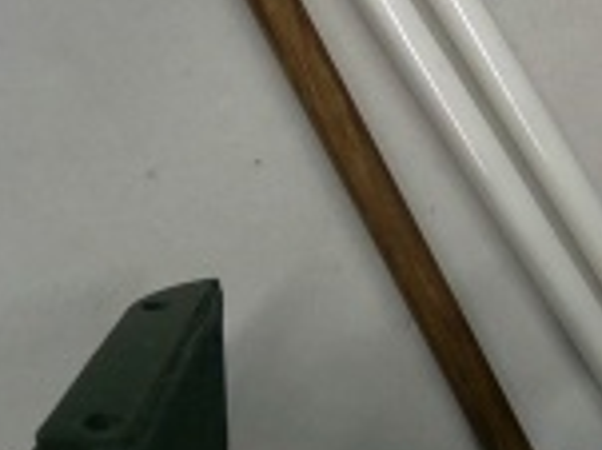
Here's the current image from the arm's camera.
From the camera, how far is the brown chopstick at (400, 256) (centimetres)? Approximately 12 centimetres.
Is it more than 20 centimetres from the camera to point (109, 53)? no
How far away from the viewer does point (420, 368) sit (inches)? It's 5 inches away.
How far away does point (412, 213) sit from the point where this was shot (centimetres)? It's roughly 12 centimetres from the lens.
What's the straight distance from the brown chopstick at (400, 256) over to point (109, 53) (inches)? ~2 inches
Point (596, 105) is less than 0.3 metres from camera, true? yes
